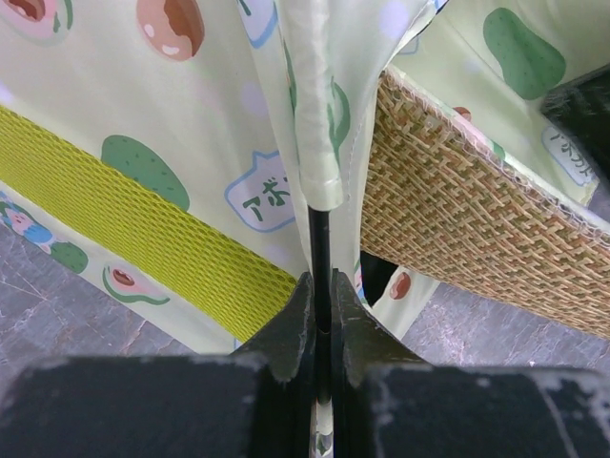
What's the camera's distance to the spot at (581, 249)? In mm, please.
Estimated at 118 millimeters.

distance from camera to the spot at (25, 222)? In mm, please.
The depth is 257 millimeters.

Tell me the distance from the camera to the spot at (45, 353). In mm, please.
Estimated at 273 millimeters.

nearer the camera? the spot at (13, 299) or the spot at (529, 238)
That's the spot at (529, 238).

